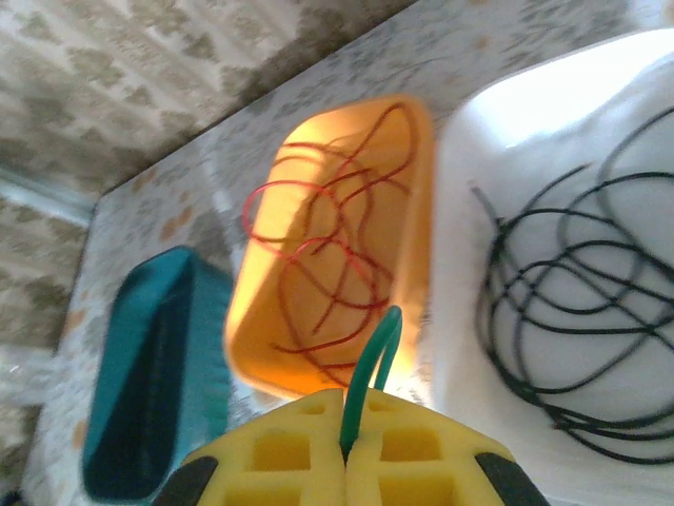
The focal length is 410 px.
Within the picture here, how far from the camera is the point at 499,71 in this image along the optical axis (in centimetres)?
35.4

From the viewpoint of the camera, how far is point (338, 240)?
0.388 m

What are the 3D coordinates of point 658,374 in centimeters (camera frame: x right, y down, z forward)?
(17.3, 6.6, 22.0)

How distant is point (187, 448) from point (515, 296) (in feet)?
0.946

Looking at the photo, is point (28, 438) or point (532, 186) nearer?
point (532, 186)

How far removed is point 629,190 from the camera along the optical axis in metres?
0.260

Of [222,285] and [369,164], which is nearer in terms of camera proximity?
[369,164]

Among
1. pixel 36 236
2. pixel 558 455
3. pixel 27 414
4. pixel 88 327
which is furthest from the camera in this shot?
pixel 36 236

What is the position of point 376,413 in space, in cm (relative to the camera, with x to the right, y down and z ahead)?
(0.7, 3.0, 7.7)

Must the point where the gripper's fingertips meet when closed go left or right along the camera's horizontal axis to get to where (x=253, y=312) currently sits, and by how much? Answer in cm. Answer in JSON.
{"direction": "left", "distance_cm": 7.8}

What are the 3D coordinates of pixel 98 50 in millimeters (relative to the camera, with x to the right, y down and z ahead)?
(-312, -262, 526)

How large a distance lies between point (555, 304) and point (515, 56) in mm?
221

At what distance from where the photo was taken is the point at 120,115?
0.631 metres

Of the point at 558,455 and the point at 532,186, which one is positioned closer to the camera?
the point at 558,455

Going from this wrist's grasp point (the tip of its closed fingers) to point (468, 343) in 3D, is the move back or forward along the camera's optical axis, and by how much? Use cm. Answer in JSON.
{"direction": "forward", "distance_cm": 17.1}

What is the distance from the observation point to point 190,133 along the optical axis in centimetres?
66.7

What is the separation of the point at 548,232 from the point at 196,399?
316 mm

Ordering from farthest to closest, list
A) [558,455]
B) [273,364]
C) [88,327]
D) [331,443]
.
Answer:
[88,327] → [273,364] → [558,455] → [331,443]

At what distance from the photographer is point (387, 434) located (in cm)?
7.0

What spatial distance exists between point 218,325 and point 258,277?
78mm

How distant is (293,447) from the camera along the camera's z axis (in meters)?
0.072

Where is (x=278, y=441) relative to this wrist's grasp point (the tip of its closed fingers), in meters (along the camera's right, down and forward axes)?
(-0.012, -0.003, -0.022)

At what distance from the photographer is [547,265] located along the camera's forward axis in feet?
0.893

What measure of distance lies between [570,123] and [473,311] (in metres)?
0.151

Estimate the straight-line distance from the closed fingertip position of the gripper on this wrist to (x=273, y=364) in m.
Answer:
0.282

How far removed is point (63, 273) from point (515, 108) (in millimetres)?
854

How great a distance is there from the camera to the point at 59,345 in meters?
0.760
